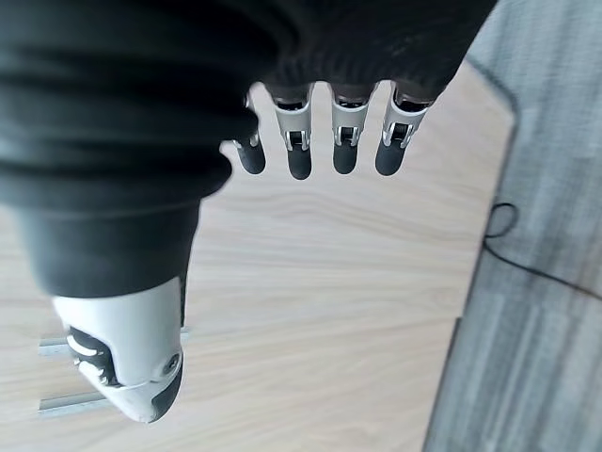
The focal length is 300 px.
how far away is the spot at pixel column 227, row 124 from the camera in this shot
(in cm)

5.9 centimeters.

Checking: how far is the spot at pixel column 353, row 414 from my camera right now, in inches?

20.8 inches.

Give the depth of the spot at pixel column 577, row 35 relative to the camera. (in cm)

55.8 centimeters.

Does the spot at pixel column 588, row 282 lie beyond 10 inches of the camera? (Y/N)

Y.

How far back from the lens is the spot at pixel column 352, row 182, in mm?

415 millimeters.

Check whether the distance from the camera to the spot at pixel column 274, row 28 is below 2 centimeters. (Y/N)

N.

